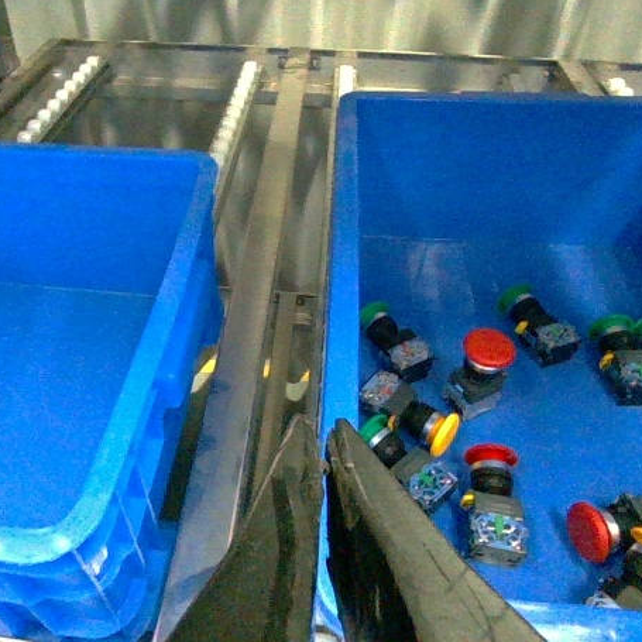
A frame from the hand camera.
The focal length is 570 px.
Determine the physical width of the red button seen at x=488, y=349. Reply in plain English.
The span of the red button seen at x=488, y=349 from edge to edge is 4.1 centimeters.
